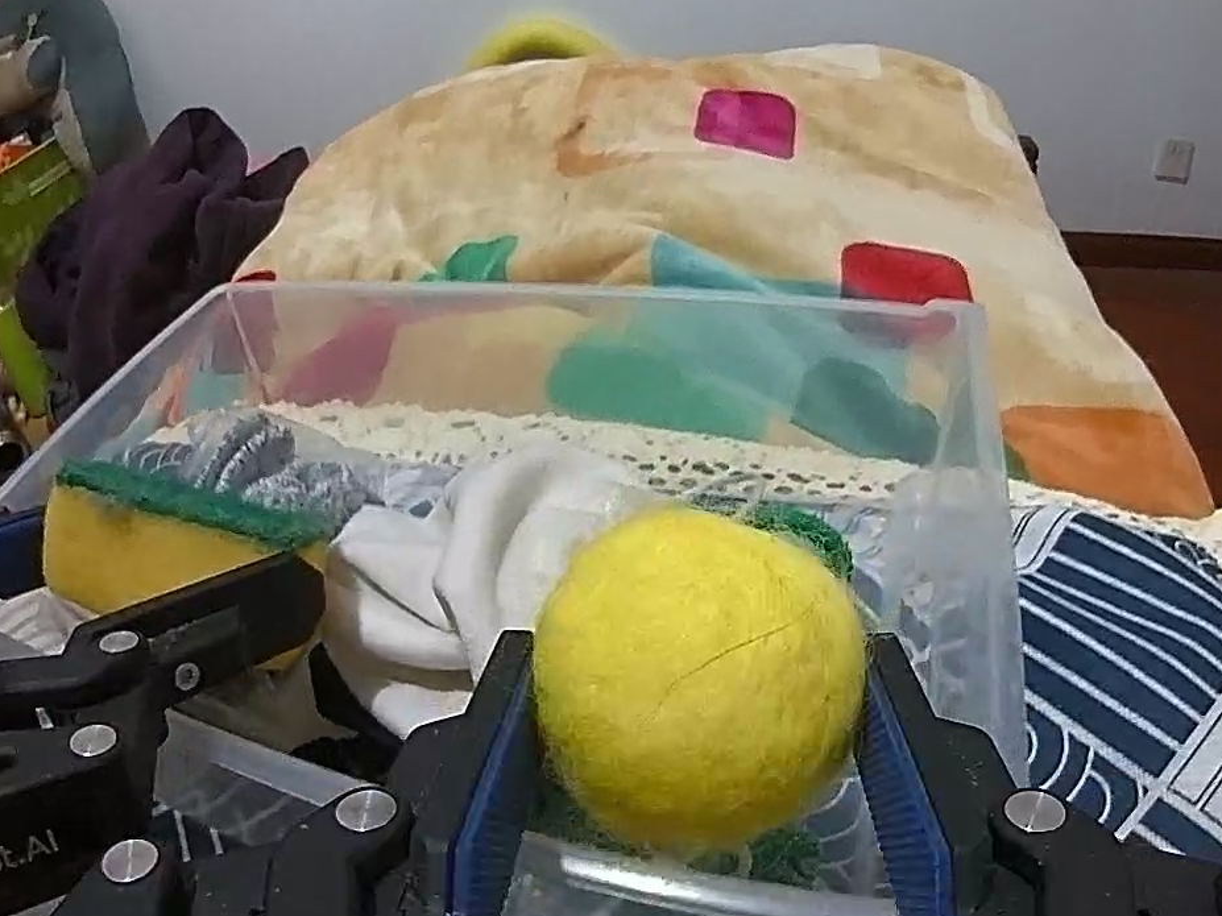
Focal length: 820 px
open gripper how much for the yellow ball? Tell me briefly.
Probably around 4.3 cm.
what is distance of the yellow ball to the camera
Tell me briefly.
Somewhere near 9.7 cm.
